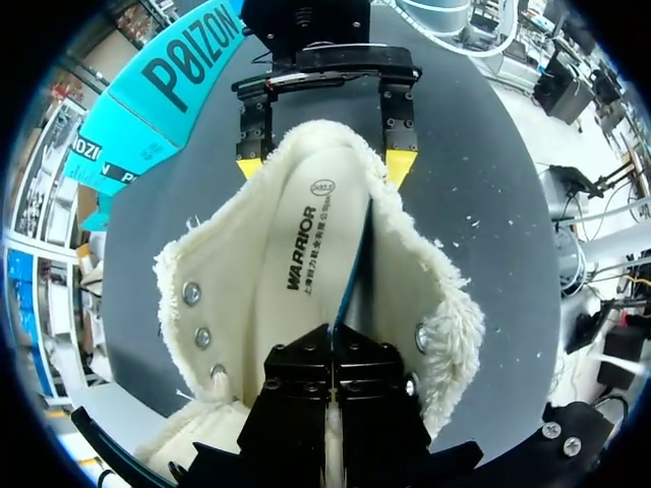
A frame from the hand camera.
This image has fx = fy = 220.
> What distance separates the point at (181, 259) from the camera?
6.1 cm
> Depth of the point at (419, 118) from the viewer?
16.1 cm
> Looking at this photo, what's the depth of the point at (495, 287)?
12.9 cm
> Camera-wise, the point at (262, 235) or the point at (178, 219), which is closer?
The point at (262, 235)
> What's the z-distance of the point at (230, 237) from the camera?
9.1 cm
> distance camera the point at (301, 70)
11.0 cm
